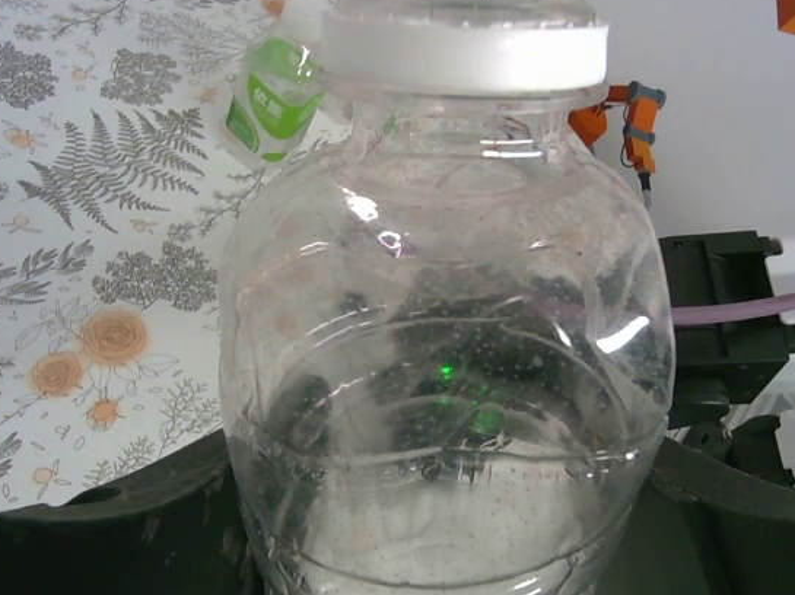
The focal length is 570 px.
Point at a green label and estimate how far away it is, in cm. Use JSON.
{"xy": [238, 123], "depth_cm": 46.7}
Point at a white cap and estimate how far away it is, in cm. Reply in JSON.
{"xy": [304, 9], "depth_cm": 38.9}
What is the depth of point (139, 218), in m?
0.437
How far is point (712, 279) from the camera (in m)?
0.256
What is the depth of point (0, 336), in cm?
36.4
